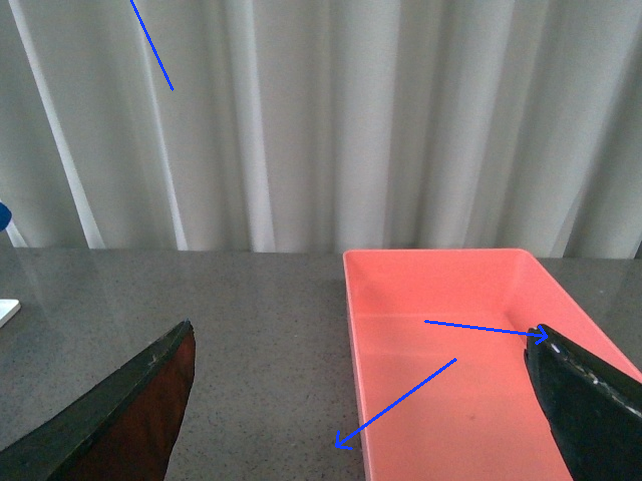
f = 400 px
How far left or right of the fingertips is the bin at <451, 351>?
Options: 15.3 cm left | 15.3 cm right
15.3 cm right
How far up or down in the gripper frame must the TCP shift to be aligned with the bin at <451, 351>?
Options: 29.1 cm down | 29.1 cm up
29.1 cm down
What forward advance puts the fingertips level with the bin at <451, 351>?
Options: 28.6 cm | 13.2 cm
28.6 cm
